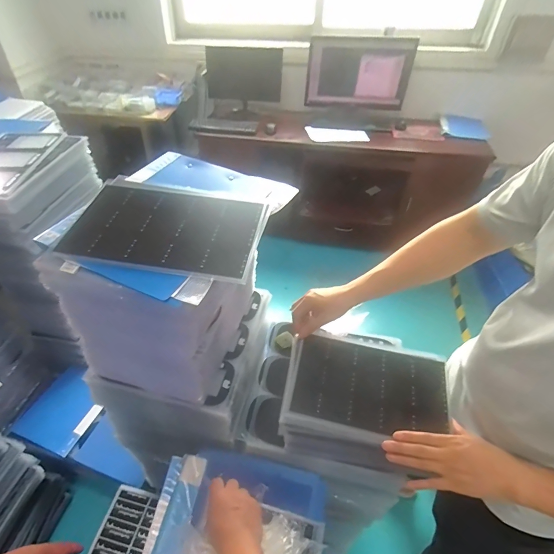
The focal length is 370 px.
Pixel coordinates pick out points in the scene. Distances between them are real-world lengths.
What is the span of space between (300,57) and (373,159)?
0.681 meters

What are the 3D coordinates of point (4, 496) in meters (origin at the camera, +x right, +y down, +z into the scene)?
(-0.756, 0.610, 0.907)

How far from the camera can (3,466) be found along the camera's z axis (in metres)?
0.900

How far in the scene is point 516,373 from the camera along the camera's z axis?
0.518 m

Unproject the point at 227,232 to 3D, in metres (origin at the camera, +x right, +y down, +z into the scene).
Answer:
(-0.073, -0.062, 0.533)

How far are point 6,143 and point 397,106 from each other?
74.46 inches

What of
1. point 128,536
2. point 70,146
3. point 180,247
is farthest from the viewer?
point 70,146

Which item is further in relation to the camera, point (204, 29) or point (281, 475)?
point (204, 29)

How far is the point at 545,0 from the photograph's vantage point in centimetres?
192.7

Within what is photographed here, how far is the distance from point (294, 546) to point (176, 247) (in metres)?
0.492

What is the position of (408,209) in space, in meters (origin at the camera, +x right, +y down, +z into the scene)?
(0.712, -0.360, 2.143)

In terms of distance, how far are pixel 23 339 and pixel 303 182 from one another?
1.592 meters

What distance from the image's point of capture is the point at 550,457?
51.7 centimetres

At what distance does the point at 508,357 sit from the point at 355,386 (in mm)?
240

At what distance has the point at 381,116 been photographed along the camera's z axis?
2.124 metres

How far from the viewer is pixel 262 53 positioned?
2.145 meters

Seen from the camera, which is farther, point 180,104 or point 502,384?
point 180,104

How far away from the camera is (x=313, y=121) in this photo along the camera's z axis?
2045 millimetres

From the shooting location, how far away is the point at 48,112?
1.733 meters

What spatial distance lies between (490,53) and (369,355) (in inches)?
83.54

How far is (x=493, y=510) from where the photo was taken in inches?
23.64

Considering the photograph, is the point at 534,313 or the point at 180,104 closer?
the point at 534,313

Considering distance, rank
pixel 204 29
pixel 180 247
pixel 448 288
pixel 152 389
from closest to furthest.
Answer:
1. pixel 180 247
2. pixel 152 389
3. pixel 448 288
4. pixel 204 29
